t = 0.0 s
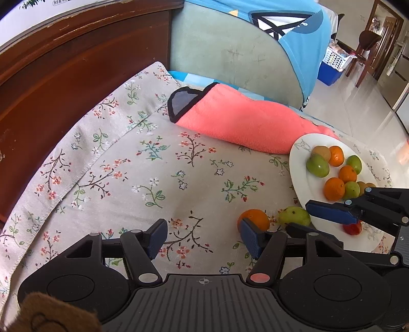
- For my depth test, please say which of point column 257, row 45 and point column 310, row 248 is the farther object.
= point column 257, row 45
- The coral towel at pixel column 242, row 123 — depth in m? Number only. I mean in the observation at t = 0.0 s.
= 0.253
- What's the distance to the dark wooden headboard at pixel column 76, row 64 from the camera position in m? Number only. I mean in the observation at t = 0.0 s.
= 0.166
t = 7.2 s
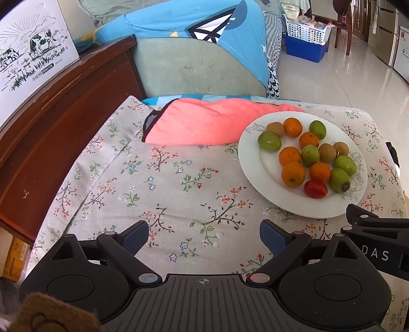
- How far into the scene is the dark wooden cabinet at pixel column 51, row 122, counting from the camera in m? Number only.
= 0.233
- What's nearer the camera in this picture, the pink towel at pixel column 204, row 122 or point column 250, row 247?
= point column 250, row 247
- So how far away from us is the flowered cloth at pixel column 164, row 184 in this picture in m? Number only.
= 0.270
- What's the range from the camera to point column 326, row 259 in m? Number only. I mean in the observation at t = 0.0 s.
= 0.063
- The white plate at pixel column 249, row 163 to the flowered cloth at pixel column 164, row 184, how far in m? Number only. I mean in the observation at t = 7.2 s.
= 0.123
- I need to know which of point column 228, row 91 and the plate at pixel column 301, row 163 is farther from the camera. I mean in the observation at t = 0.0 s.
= point column 228, row 91
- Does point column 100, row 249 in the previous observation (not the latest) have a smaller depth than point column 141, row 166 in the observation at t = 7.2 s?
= Yes
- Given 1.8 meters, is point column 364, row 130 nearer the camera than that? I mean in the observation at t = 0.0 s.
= Yes
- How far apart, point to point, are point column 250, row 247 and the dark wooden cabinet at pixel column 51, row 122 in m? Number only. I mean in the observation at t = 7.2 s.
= 0.351
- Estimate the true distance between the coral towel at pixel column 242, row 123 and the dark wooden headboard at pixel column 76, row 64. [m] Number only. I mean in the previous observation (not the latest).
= 0.238
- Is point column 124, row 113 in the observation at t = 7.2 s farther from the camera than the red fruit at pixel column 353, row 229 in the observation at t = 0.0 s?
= Yes
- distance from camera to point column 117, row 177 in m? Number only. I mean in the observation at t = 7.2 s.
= 0.295
